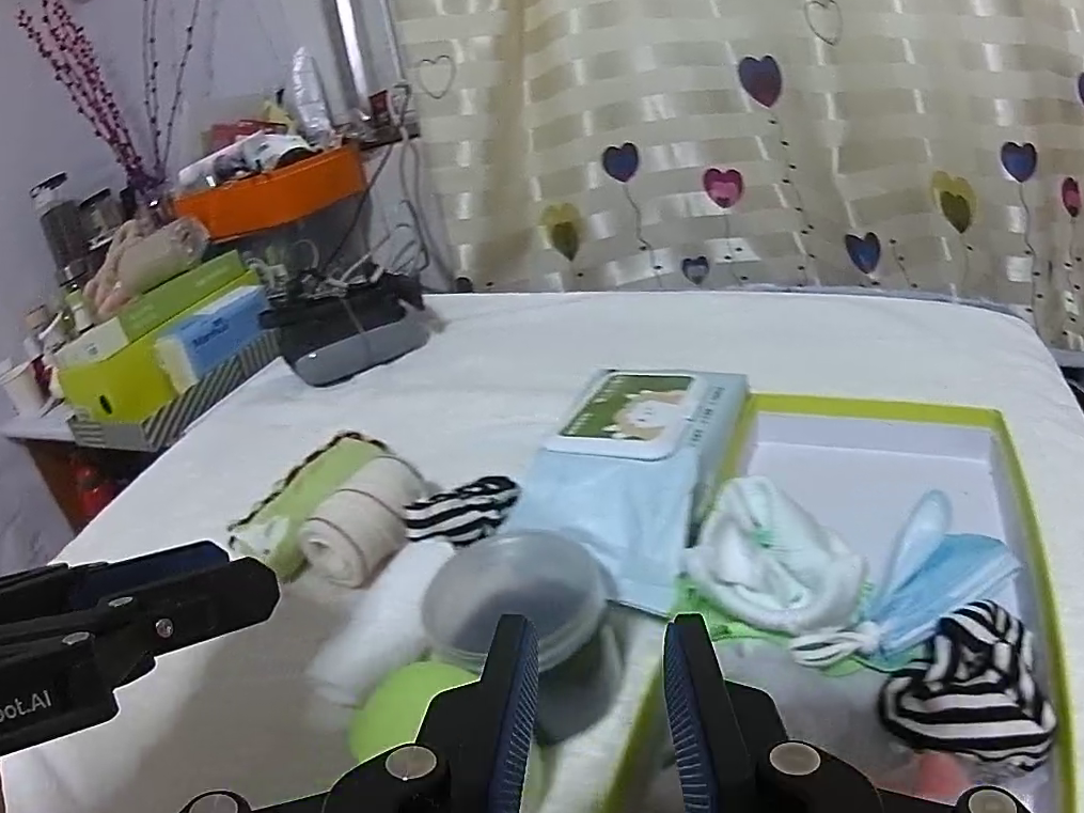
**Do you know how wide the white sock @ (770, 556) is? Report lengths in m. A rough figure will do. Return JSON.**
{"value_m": 0.05}

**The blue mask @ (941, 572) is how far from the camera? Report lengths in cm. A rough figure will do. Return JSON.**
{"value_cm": 24}

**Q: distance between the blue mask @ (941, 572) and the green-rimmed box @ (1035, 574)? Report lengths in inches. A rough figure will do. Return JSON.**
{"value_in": 2}

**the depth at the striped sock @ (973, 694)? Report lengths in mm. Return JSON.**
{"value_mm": 184}

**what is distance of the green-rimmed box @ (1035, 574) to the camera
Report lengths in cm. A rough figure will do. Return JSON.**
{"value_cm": 23}

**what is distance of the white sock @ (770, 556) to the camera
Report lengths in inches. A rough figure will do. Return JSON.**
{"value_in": 9}

